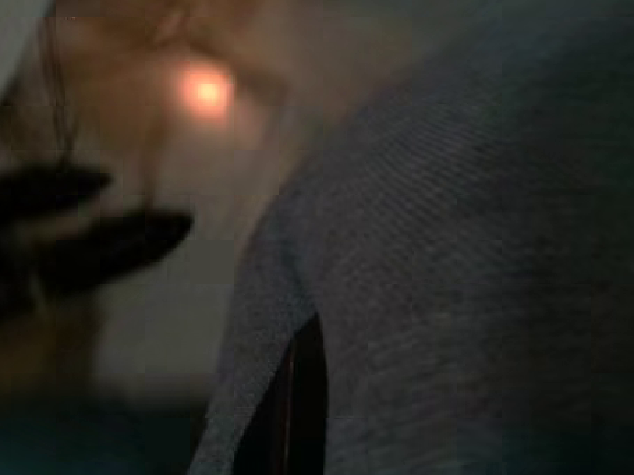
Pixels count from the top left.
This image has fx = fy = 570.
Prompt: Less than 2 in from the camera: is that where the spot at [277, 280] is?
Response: nope

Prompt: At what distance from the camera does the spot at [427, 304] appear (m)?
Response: 0.07

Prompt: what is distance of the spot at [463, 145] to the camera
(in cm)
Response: 8

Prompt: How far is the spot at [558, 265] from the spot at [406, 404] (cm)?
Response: 2

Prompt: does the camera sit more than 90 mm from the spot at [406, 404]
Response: nope

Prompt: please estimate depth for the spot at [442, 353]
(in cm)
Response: 6

